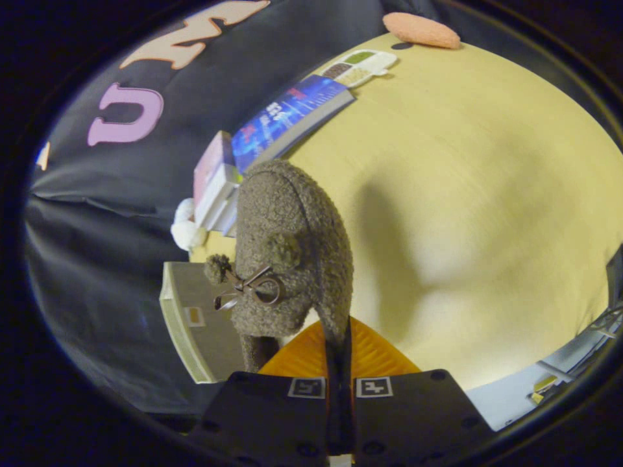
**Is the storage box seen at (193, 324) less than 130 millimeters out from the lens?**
nope

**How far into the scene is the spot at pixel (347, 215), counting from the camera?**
approx. 293 millimeters

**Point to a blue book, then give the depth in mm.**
(287, 117), 346 millimeters

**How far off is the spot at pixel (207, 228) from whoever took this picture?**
approx. 456 millimeters

